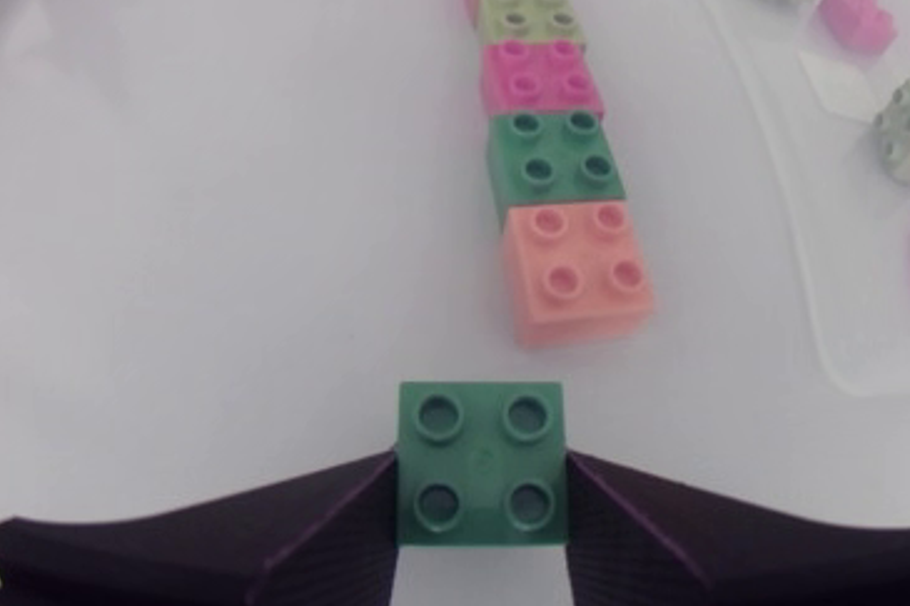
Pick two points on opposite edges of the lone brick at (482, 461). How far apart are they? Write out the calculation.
Physical size ~ 3.0 cm
Edges: (482, 382), (482, 547)
Apparent size = 547 - 382 = 165 px
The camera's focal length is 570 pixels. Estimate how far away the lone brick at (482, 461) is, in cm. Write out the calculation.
Depth = focal length * physical size / apparent size = 570 * 3.0 / 165 = 10.4 cm
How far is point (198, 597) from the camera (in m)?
0.04
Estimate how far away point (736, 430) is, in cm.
14.3
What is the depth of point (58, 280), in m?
0.14
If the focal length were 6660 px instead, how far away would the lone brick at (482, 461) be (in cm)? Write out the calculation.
Depth = focal length * physical size / apparent size = 6660 * 3.0 / 165 = 121.1 cm
